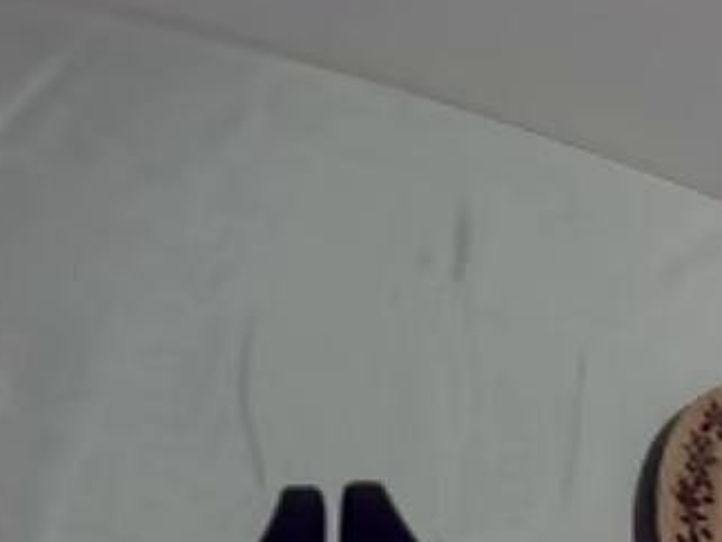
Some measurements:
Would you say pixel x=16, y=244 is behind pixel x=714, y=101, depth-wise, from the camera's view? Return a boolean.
False
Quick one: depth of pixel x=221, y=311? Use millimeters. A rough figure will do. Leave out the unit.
434
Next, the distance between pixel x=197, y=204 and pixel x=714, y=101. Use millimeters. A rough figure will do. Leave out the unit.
458
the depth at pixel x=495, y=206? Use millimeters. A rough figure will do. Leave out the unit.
606
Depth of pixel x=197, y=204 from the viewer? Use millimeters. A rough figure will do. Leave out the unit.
508
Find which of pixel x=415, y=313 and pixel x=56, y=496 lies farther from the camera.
pixel x=415, y=313
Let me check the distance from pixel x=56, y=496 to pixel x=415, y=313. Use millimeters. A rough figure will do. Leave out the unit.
230
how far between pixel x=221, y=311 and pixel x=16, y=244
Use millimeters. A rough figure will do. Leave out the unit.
118
